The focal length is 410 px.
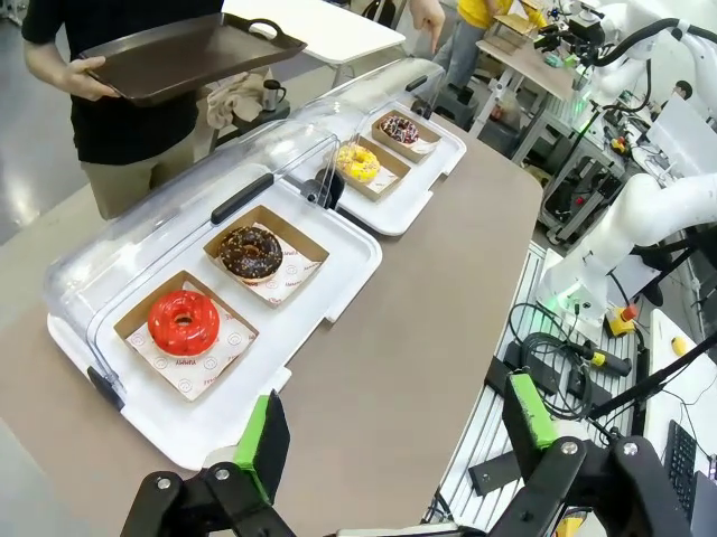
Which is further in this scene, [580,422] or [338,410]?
[580,422]

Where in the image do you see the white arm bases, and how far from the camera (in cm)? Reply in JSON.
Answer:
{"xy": [627, 229], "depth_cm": 78.1}

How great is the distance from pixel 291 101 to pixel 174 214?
2352 mm

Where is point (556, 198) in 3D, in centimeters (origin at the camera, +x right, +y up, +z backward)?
(130.9, 50.1, -242.9)

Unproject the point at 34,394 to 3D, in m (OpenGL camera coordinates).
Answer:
(-0.410, -0.152, -0.378)

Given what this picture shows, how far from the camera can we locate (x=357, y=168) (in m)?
0.761

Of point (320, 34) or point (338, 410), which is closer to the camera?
point (338, 410)

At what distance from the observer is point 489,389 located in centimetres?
76.9

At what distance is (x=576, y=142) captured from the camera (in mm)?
2010

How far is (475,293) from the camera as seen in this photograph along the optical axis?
2.330ft

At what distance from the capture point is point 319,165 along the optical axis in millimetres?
754

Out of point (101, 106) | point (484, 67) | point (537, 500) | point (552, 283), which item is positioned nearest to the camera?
point (537, 500)

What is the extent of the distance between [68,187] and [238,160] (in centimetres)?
174.7

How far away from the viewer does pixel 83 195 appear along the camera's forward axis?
1.612 meters

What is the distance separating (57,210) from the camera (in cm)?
151.4

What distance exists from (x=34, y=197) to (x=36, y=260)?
0.405 m

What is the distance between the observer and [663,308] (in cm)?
258.1

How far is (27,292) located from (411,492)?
163.1 cm
